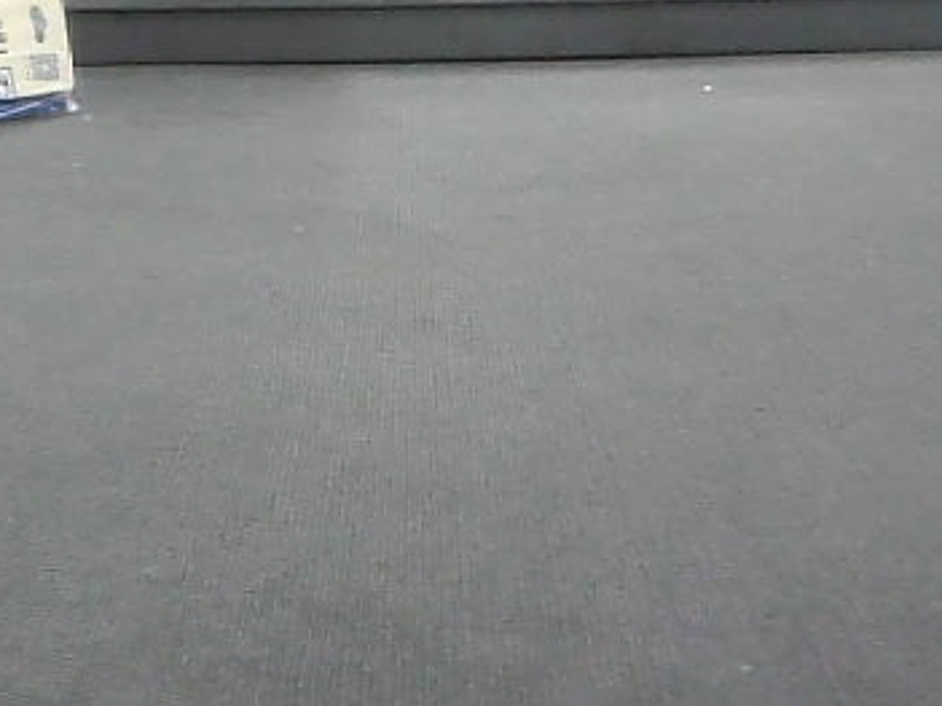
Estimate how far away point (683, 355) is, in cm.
48.9
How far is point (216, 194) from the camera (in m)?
0.694
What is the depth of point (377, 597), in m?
0.343
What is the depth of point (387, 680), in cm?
31.0
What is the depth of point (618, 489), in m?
0.391
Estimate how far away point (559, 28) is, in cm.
99.0
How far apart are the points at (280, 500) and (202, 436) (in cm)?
5.1
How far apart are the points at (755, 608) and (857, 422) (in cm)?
12.0
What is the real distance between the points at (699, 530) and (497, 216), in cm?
31.5
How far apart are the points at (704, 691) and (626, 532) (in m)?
0.075
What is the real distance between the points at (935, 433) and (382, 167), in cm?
38.9
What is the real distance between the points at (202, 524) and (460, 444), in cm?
9.1
